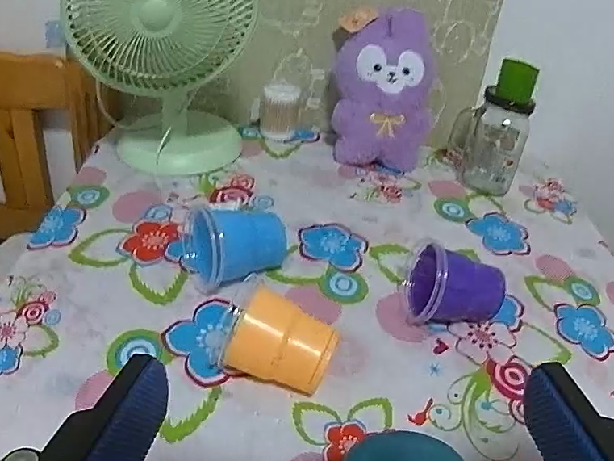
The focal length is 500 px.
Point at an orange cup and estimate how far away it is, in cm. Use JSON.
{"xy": [280, 341], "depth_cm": 33.8}
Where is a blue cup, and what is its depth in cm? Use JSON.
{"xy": [235, 244], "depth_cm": 41.9}
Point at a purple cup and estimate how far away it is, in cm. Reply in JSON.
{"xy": [454, 284], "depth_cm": 41.5}
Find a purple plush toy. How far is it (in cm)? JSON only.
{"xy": [385, 89], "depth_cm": 63.8}
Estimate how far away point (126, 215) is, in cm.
51.3
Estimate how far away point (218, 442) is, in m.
0.318
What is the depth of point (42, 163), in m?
0.723
